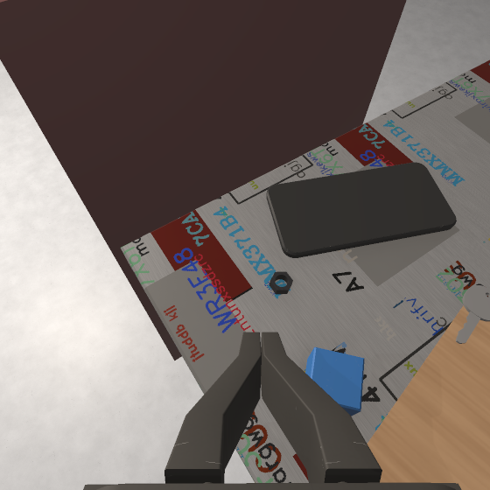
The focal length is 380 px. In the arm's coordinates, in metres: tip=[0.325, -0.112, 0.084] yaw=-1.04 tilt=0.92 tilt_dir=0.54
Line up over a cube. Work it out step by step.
Cube: at (338, 376)
Where the gripper would land if it went straight down: (252, 398)
Offset right in the image ~ 0.053 m
Offset up in the image ~ 0.008 m
Image right, in the arm's axes = (cos(yaw), sin(yaw)) = (cos(-1.04), sin(-1.04)) = (0.506, -0.862)
Image up, in the arm's axes = (-sin(yaw), cos(yaw)) = (0.862, 0.506)
Move = offset right * image right + offset up * image up = 0.053 * (0.506, -0.862) + 0.008 * (0.862, 0.506) = (0.034, -0.042) m
Target = tip + move = (0.325, -0.112) + (0.034, -0.042) = (0.359, -0.154) m
Length of the move = sqrt(0.034**2 + (-0.042)**2) = 0.054 m
Lined up before the move (within 0.02 m)? 0.054 >= 0.02, so no
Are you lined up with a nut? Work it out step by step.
Nut: at (282, 276)
Where the gripper would land if it went straight down: (252, 398)
Offset right in the image ~ 0.025 m
Offset up in the image ~ 0.092 m
Image right, in the arm's axes = (cos(yaw), sin(yaw)) = (cos(-1.04), sin(-1.04)) = (0.506, -0.862)
Image up, in the arm's axes = (-sin(yaw), cos(yaw)) = (0.862, 0.506)
Move = offset right * image right + offset up * image up = 0.025 * (0.506, -0.862) + 0.092 * (0.862, 0.506) = (0.092, 0.025) m
Target = tip + move = (0.325, -0.112) + (0.092, 0.025) = (0.417, -0.087) m
Length of the move = sqrt(0.092**2 + 0.025**2) = 0.095 m
Lined up (within 0.02 m)? 0.095 >= 0.02, so no
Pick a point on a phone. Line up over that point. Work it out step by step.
Phone: at (357, 209)
Where the gripper would land if it went straight down: (252, 398)
Offset right in the image ~ 0.095 m
Offset up in the image ~ 0.158 m
Image right, in the arm's axes = (cos(yaw), sin(yaw)) = (cos(-1.04), sin(-1.04)) = (0.506, -0.862)
Image up, in the arm's axes = (-sin(yaw), cos(yaw)) = (0.862, 0.506)
Move = offset right * image right + offset up * image up = 0.095 * (0.506, -0.862) + 0.158 * (0.862, 0.506) = (0.184, -0.002) m
Target = tip + move = (0.325, -0.112) + (0.184, -0.002) = (0.509, -0.114) m
Length of the move = sqrt(0.184**2 + (-0.002)**2) = 0.184 m
Lined up before the move (within 0.02 m)? 0.184 >= 0.02, so no
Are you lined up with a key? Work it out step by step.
Key: at (475, 310)
Where the gripper would land if it went straight down: (252, 398)
Offset right in the image ~ 0.175 m
Offset up in the image ~ 0.065 m
Image right, in the arm's axes = (cos(yaw), sin(yaw)) = (cos(-1.04), sin(-1.04)) = (0.506, -0.862)
Image up, in the arm's axes = (-sin(yaw), cos(yaw)) = (0.862, 0.506)
Move = offset right * image right + offset up * image up = 0.175 * (0.506, -0.862) + 0.065 * (0.862, 0.506) = (0.145, -0.118) m
Target = tip + move = (0.325, -0.112) + (0.145, -0.118) = (0.470, -0.230) m
Length of the move = sqrt(0.145**2 + (-0.118)**2) = 0.187 m
Lined up (within 0.02 m)? 0.187 >= 0.02, so no
